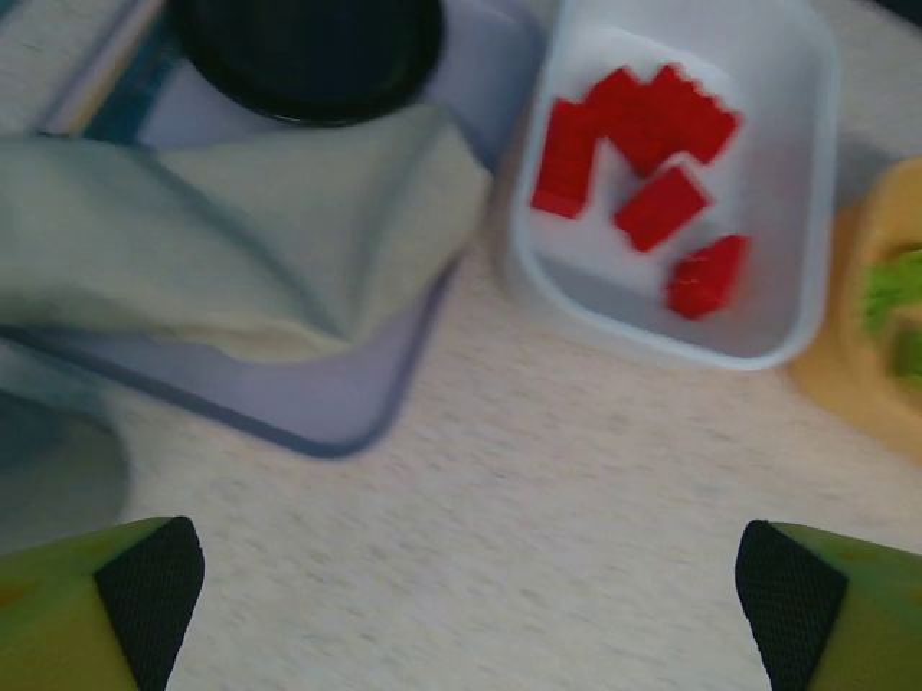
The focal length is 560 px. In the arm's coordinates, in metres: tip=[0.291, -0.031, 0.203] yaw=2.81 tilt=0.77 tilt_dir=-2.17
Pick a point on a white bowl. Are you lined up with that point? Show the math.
White bowl: at (764, 53)
Going straight down, the gripper lands at: (375, 515)
Gap right in the picture ≈ 0.222 m
Gap up in the picture ≈ 0.274 m
Picture right, in the arm's axes = (cos(yaw), sin(yaw)) = (cos(2.81), sin(2.81)) = (-0.946, 0.326)
Picture up, in the arm's axes = (-sin(yaw), cos(yaw)) = (-0.326, -0.946)
Move = gap right × picture right + gap up × picture up = 0.222 × (-0.946, 0.326) + 0.274 × (-0.326, -0.946) = (-0.299, -0.187) m
Target = tip + move = (0.291, -0.031) + (-0.299, -0.187) = (-0.008, -0.218) m
Length of the move = √((-0.299)² + (-0.187)²) = 0.353 m
Lined up (within 0.02 m)? 0.353 ≥ 0.02, so no
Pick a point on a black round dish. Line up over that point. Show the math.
Black round dish: at (324, 64)
Going straight down, the gripper lands at: (375, 515)
Gap right in the picture ≈ -0.041 m
Gap up in the picture ≈ 0.245 m
Picture right, in the arm's axes = (cos(yaw), sin(yaw)) = (cos(2.81), sin(2.81)) = (-0.946, 0.326)
Picture up, in the arm's axes = (-sin(yaw), cos(yaw)) = (-0.326, -0.946)
Move = gap right × picture right + gap up × picture up = -0.041 × (-0.946, 0.326) + 0.245 × (-0.326, -0.946) = (-0.041, -0.245) m
Target = tip + move = (0.291, -0.031) + (-0.041, -0.245) = (0.250, -0.276) m
Length of the move = √((-0.041)² + (-0.245)²) = 0.248 m
Already lined up (within 0.02 m)? 0.248 ≥ 0.02, so no
